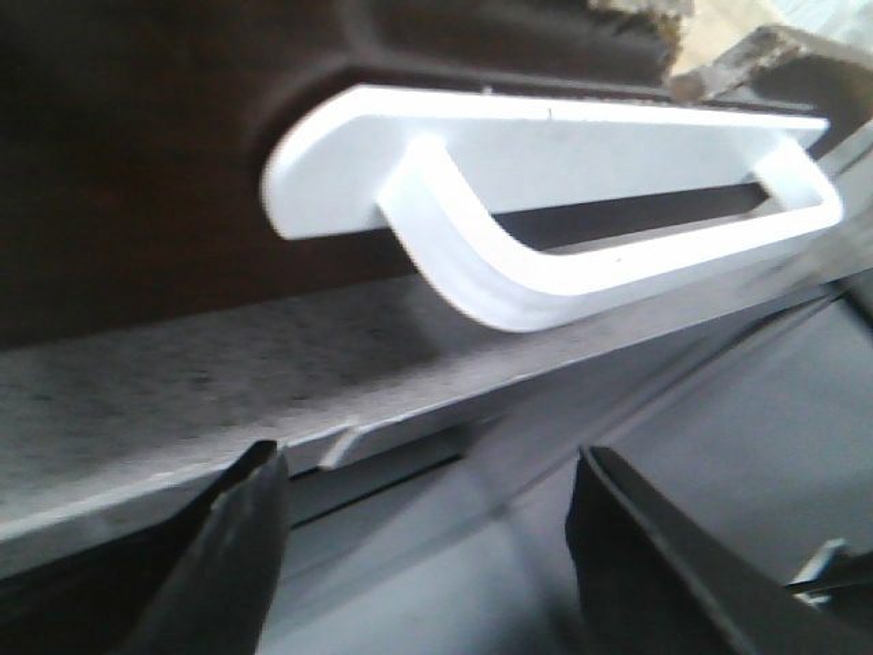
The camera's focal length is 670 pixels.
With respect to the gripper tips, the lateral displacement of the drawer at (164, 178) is 3.5 cm to the left.
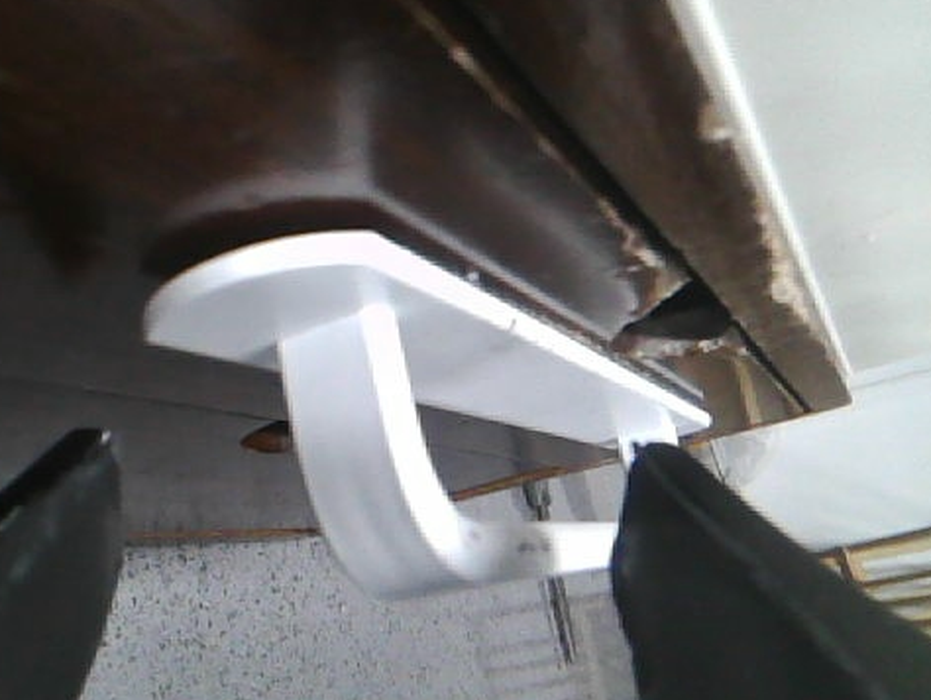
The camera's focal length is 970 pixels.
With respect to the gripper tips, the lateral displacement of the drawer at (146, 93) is 1.7 cm to the left.
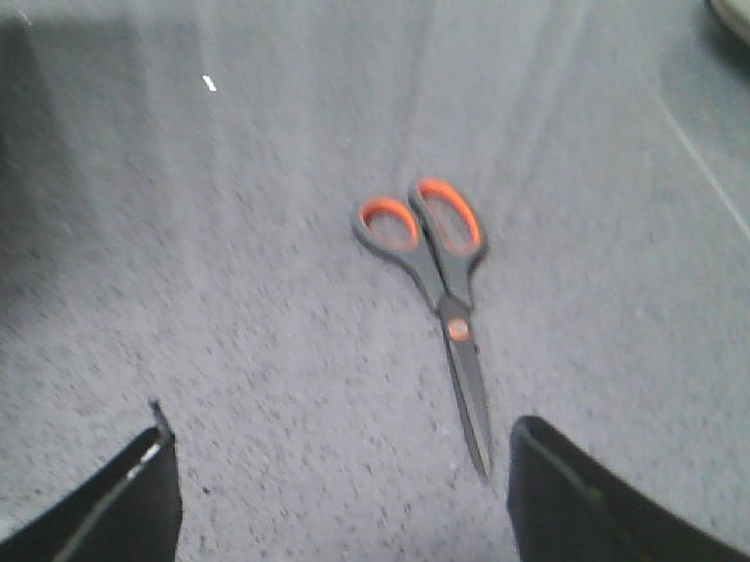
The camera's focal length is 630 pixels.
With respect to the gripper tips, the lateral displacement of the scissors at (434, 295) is 5.3 cm to the right.
